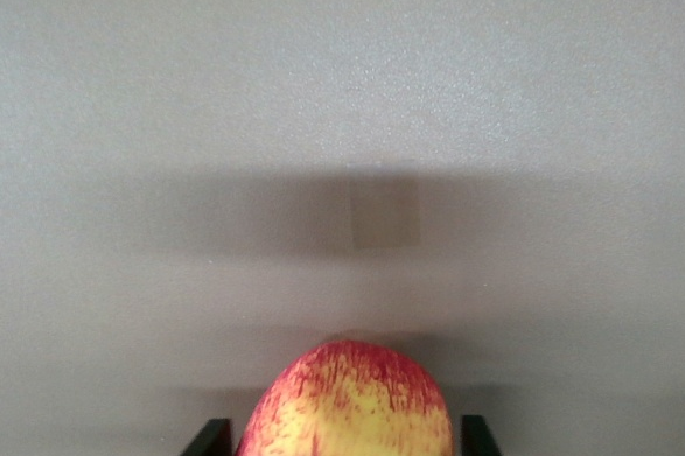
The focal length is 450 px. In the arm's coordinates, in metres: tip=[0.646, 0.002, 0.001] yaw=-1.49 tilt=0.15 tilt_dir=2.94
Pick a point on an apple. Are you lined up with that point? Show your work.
Apple: pixel (338, 443)
Spot straight below the gripper: (350, 422)
Offset right in the picture ≈ 0.003 m
Offset up in the picture ≈ 0.030 m, after correcting for the viewing angle (in raw pixels, the point is below the landing spot)
Picture right, in the arm's axes = (cos(yaw), sin(yaw)) = (cos(-1.49), sin(-1.49)) = (0.081, -0.997)
Picture up, in the arm's axes = (-sin(yaw), cos(yaw)) = (0.997, 0.081)
Move = offset right × picture right + offset up × picture up = 0.003 × (0.081, -0.997) + 0.030 × (0.997, 0.081) = (0.030, -0.001) m
Goal = tip + move = (0.646, 0.002) + (0.030, -0.001) = (0.676, 0.001) m
Length of the move = √(0.030² + (-0.001)²) = 0.030 m
Lined up (within 0.02 m)? 0.030 ≥ 0.02, so no
